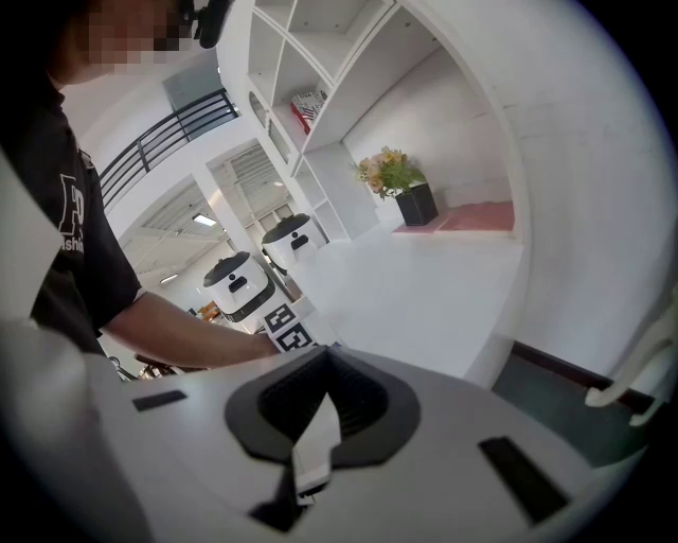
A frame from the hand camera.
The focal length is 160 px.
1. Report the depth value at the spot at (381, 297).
around 0.3 m
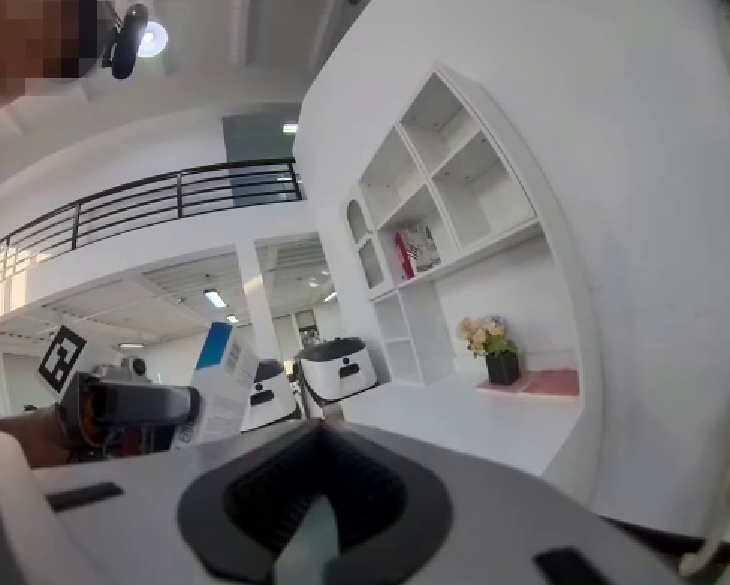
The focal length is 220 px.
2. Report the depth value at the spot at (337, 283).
around 2.4 m
